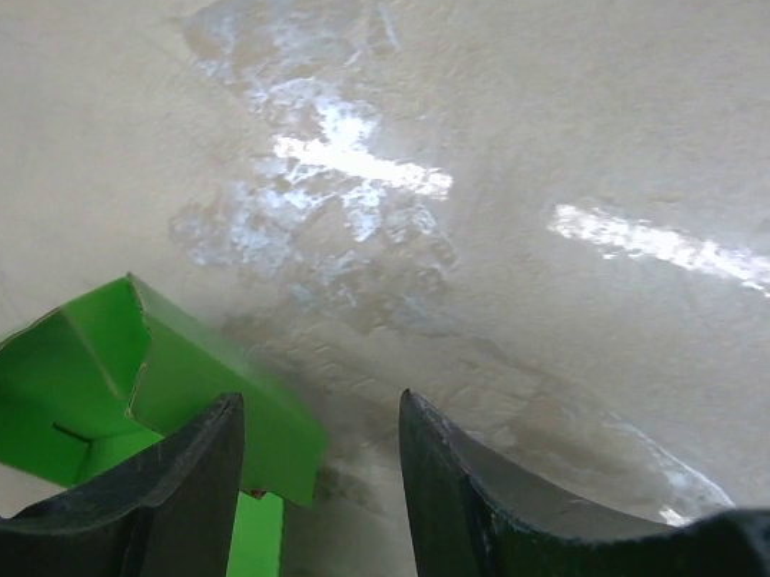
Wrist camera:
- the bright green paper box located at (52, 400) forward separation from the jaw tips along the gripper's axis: 4.5 cm
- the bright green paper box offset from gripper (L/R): 11.0 cm left
